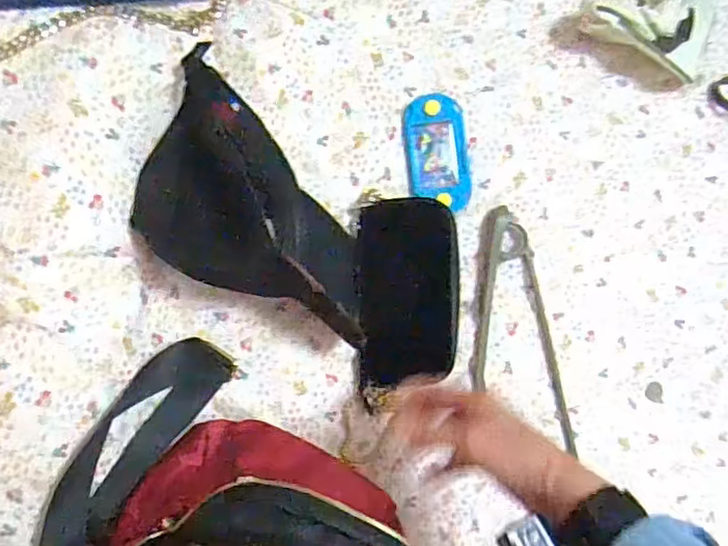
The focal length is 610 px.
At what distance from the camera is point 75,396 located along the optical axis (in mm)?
541

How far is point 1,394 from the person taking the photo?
20.50 inches

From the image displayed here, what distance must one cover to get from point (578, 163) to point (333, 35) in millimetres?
305

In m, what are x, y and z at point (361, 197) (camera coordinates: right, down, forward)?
(-0.003, -0.081, 0.651)

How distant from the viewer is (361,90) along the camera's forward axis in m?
0.650

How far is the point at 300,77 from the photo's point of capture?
2.085 ft

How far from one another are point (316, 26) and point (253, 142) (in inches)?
5.70

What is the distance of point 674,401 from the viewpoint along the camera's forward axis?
27.87 inches

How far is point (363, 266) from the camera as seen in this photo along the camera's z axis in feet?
2.150

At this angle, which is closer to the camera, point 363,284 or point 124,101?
point 124,101

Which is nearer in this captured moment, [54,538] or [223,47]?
[54,538]

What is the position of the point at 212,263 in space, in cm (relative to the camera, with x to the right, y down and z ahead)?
(-15.5, -1.0, 61.9)

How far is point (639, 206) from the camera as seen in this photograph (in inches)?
27.49

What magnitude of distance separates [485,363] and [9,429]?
1.517ft

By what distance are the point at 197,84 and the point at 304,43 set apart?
12.6cm

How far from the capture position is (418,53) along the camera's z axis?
66.4cm

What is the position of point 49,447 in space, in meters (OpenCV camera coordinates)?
(-0.276, 0.153, 0.534)

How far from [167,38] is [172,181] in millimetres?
140

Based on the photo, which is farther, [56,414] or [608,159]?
[608,159]

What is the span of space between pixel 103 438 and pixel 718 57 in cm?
79.6

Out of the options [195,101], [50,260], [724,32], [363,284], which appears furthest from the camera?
[724,32]

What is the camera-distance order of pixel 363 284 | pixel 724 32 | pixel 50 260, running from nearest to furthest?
pixel 50 260 < pixel 363 284 < pixel 724 32

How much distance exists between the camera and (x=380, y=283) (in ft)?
2.148
